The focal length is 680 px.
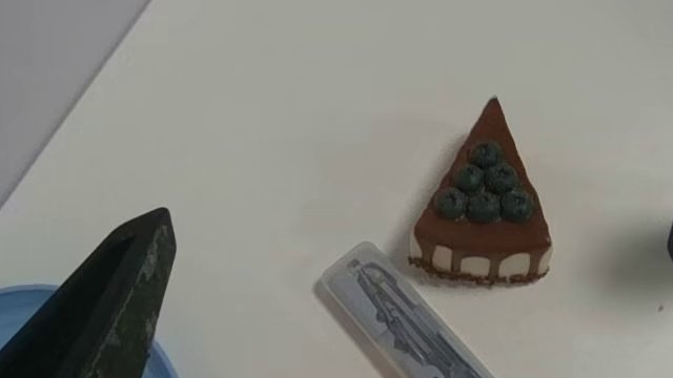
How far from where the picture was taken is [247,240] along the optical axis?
0.40 m

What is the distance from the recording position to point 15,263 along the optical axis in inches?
16.57

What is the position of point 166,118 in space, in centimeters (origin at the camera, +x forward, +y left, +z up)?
(44.7, 10.9, 4.5)

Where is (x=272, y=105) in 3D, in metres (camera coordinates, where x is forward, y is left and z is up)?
(0.437, 0.039, 0.052)

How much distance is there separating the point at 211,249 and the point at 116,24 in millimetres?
179

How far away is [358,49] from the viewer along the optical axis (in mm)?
445

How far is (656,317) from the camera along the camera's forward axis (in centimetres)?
34.1

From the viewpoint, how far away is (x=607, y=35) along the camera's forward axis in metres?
0.42

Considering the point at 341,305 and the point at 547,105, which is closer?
the point at 341,305

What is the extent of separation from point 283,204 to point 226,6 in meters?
0.16

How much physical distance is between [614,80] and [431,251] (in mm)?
164

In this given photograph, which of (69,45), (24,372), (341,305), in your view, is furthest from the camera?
(69,45)

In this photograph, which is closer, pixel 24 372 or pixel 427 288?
pixel 24 372

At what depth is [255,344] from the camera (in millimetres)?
371

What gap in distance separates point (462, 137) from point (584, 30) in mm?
105

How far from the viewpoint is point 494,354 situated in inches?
13.68

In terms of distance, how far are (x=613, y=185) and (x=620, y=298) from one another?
0.07m

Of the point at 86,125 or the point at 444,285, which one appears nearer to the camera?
the point at 444,285

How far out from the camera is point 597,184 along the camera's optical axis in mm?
378

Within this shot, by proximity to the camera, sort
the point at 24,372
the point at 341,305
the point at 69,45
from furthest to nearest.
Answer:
1. the point at 69,45
2. the point at 341,305
3. the point at 24,372

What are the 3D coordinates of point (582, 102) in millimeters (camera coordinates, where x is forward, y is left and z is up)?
(402, -146, 51)

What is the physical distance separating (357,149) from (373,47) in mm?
74

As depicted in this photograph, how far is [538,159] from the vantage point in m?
0.39
